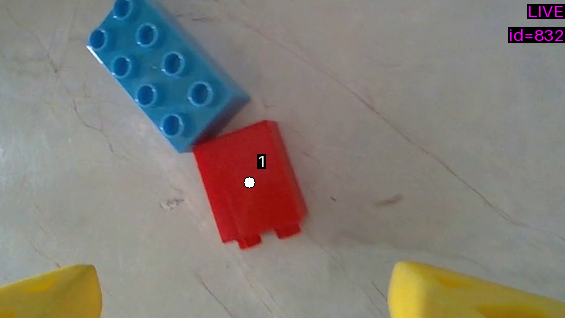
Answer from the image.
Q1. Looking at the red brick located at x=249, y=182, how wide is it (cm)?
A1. 3.3

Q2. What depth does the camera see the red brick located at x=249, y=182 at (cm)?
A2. 14.3

